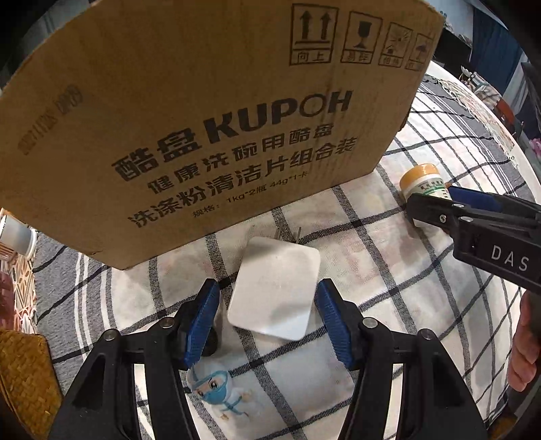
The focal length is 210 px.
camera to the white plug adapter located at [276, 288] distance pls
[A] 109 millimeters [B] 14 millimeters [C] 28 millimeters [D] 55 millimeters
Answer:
[A] 109 millimeters
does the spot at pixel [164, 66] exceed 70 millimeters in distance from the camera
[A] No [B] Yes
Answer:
[A] No
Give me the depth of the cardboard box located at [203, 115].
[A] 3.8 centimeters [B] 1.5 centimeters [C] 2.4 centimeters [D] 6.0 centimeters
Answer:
[D] 6.0 centimeters
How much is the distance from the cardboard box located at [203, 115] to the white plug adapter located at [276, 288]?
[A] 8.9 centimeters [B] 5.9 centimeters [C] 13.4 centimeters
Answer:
[A] 8.9 centimeters
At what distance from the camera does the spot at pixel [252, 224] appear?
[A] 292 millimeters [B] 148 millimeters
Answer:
[B] 148 millimeters
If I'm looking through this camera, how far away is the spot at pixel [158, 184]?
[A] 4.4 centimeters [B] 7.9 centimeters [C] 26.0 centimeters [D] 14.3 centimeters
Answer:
[B] 7.9 centimeters
